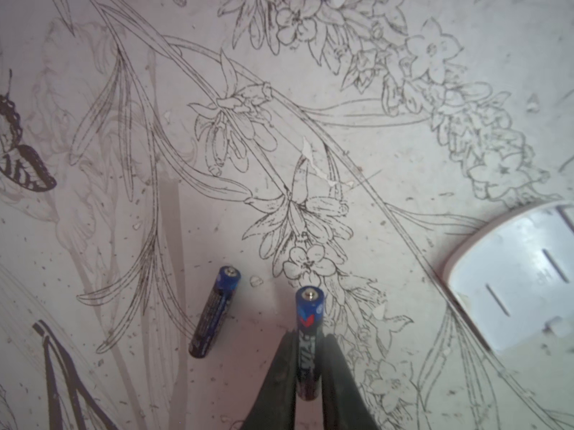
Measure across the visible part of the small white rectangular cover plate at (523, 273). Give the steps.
Real size ≈ 4.4 cm
Opposite edges: (491, 223), (554, 318)
Size in the image = √((554 - 491)² + (318 - 223)²) = 114 px
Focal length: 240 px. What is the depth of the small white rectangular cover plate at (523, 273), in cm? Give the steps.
Depth = focal length × real size / size in the image = 240 × 4.4 / 114 = 9.3 cm
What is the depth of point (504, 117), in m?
0.09
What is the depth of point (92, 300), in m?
0.14
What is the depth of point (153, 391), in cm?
13.2
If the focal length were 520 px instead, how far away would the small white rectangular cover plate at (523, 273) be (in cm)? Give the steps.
Depth = focal length × real size / size in the image = 520 × 4.4 / 114 = 20.1 cm
